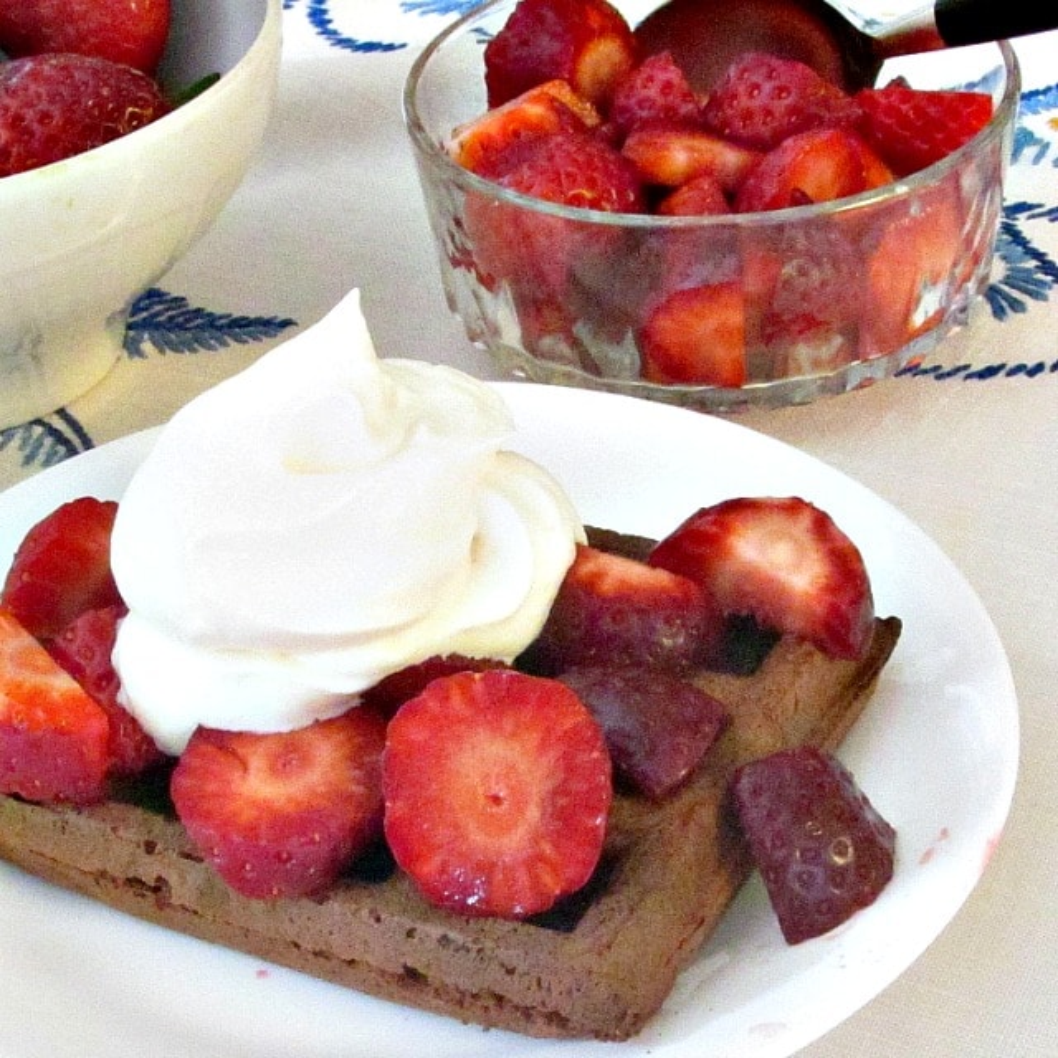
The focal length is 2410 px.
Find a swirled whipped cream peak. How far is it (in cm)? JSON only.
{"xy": [328, 536], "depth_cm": 33.4}
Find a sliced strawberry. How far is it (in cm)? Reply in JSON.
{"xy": [496, 792], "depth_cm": 31.8}
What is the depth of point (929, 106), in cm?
43.4
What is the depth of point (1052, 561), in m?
0.395
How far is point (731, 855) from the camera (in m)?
0.332
